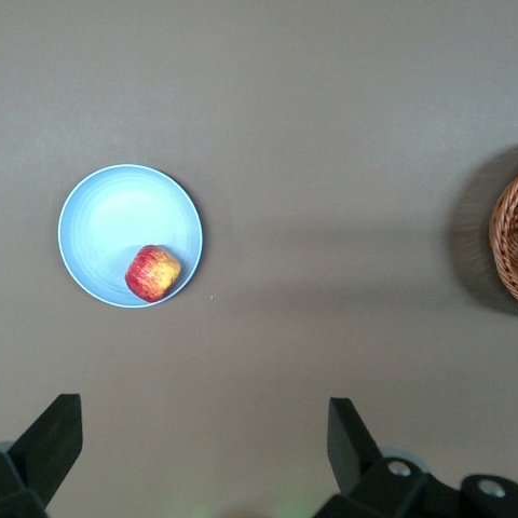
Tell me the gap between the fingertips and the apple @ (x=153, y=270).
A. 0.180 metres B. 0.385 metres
B
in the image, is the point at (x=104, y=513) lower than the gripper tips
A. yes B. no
A
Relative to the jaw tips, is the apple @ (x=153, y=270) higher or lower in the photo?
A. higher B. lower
A
